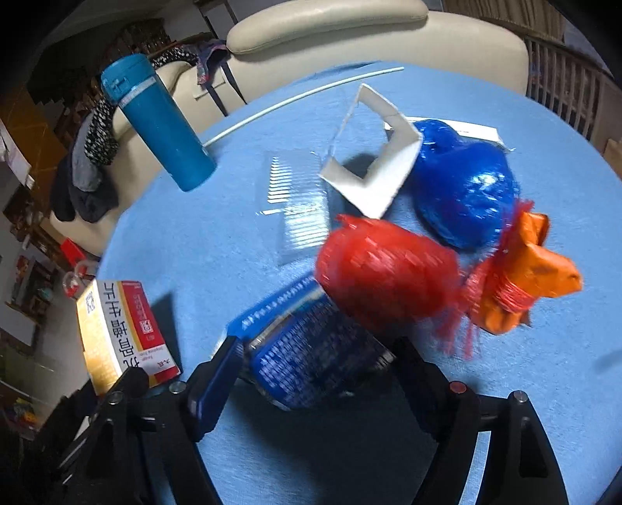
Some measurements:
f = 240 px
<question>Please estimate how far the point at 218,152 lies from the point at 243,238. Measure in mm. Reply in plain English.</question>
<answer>The straight-line distance between the point at 218,152 and the point at 243,238 is 213 millimetres.</answer>
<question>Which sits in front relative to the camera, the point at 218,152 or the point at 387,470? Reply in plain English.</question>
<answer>Comparing the point at 218,152 with the point at 387,470, the nearer to the camera is the point at 387,470.</answer>
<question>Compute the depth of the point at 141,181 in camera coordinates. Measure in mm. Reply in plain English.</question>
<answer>The range from the camera to the point at 141,181 is 688 millimetres.</answer>
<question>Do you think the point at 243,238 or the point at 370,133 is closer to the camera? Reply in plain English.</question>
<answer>Weighing the point at 243,238 against the point at 370,133 for camera distance, the nearer is the point at 243,238.</answer>
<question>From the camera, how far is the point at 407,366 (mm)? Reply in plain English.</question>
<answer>Along the camera's viewing axis, the point at 407,366 is 85 millimetres out.</answer>
